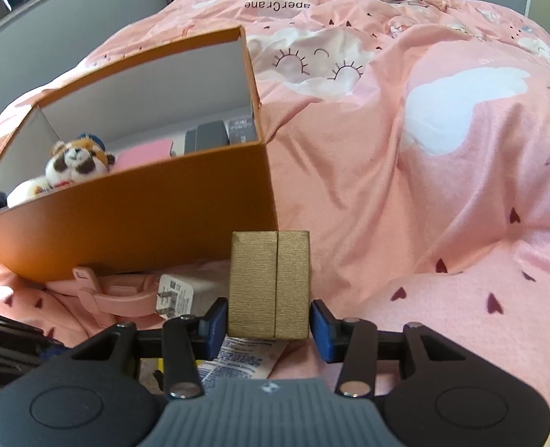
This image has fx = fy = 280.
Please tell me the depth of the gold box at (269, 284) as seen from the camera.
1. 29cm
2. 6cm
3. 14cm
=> 3
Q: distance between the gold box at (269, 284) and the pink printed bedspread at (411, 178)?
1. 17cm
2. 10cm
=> 1
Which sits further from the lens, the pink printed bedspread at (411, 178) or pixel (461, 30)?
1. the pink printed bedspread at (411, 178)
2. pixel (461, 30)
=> 2
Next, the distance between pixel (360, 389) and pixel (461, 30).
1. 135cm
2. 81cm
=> 2
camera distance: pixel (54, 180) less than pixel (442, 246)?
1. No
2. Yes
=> 1
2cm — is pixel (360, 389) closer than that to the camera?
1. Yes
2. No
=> 2
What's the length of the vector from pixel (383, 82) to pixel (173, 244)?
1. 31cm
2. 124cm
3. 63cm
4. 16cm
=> 1
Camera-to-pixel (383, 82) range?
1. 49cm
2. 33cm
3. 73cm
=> 2
